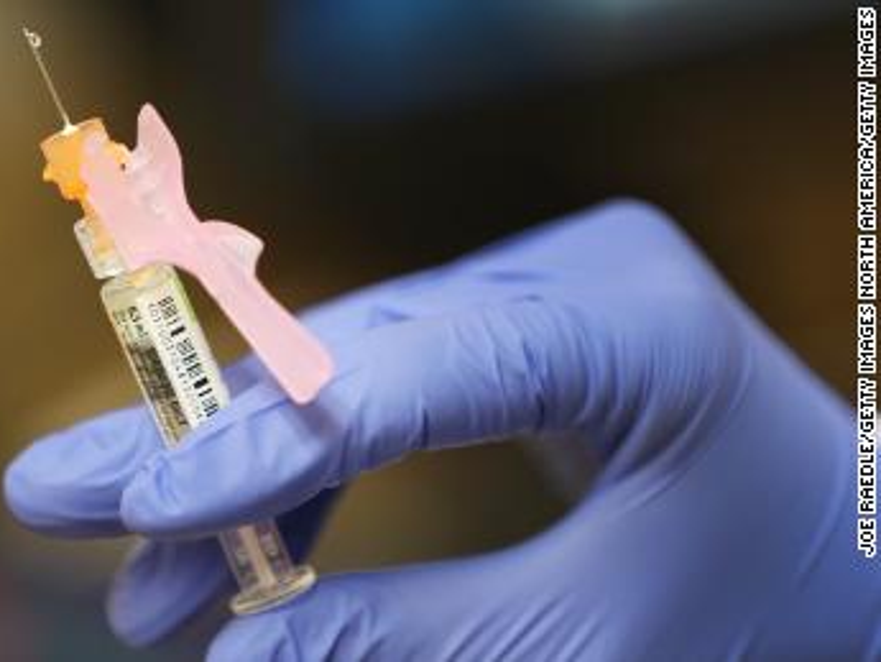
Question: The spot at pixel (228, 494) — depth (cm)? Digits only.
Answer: 30.3

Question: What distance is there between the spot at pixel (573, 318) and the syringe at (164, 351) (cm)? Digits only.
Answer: 7.9

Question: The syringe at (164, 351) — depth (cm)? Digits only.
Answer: 30.6

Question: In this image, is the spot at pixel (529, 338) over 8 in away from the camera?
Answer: yes

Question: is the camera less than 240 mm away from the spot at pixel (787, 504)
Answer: no

